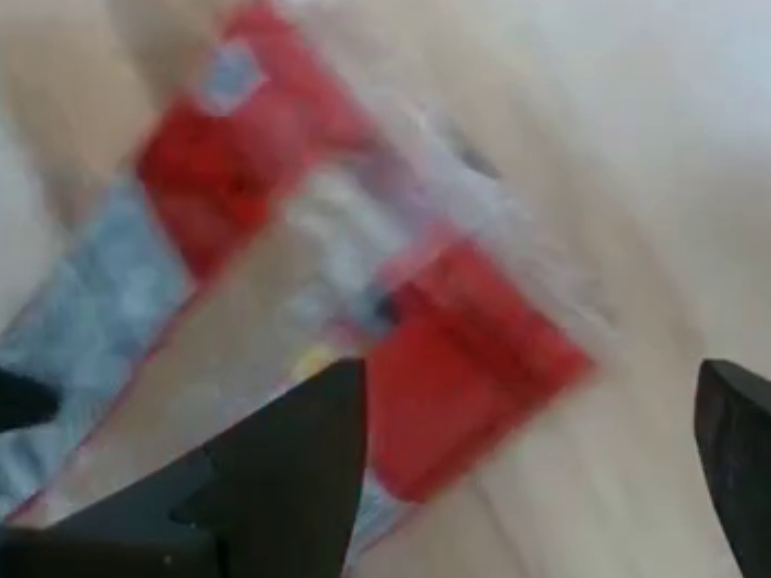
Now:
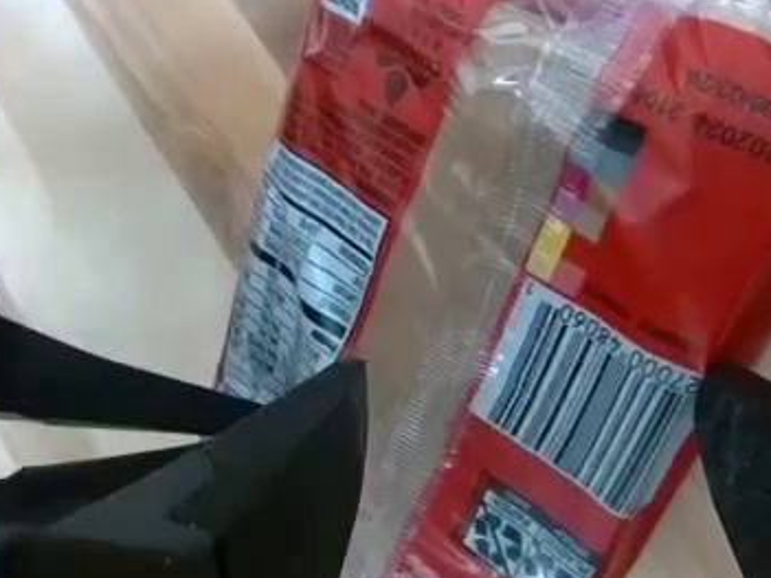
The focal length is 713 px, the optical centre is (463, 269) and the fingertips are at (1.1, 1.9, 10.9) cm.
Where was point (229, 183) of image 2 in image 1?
[73, 172]
